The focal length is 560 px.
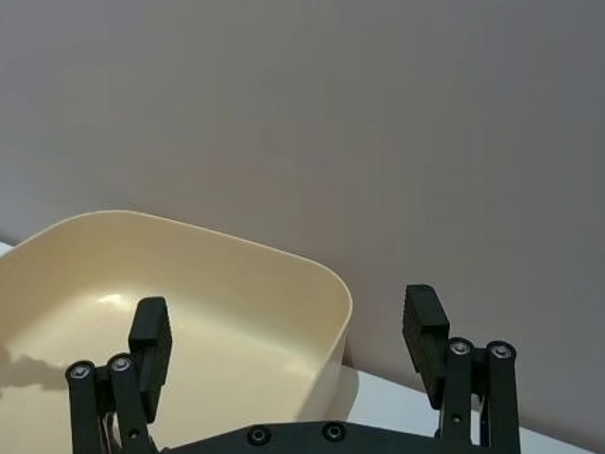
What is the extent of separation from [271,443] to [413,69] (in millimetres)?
231

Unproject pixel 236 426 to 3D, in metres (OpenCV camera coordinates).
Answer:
(-0.043, 0.128, 0.363)

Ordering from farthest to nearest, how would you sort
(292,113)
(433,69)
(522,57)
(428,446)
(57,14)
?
(57,14) > (292,113) > (433,69) > (522,57) > (428,446)

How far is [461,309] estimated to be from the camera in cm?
36.3

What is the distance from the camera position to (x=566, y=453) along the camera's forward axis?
1.199ft

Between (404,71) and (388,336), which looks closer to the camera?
(404,71)

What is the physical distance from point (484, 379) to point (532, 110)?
179 mm

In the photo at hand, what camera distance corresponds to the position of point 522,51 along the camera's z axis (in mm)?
269

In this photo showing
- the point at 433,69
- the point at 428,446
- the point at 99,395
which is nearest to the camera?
the point at 428,446

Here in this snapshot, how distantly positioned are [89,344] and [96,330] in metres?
0.01

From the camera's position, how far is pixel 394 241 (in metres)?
0.36

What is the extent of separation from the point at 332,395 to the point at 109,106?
261mm

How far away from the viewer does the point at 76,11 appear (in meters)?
0.37

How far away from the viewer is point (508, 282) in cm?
33.9

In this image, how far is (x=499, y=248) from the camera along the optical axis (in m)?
0.33

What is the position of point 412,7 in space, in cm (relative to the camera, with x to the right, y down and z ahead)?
(5.6, -11.2, 28.0)

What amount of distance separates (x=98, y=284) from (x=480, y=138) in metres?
0.32

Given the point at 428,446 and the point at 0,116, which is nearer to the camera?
the point at 428,446

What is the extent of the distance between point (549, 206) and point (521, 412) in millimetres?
156

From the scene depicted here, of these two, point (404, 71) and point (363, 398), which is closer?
point (404, 71)

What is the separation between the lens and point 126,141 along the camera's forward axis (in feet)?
1.34

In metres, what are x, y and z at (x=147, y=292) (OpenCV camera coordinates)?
(-0.127, 0.053, 0.454)

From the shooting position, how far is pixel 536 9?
257 mm
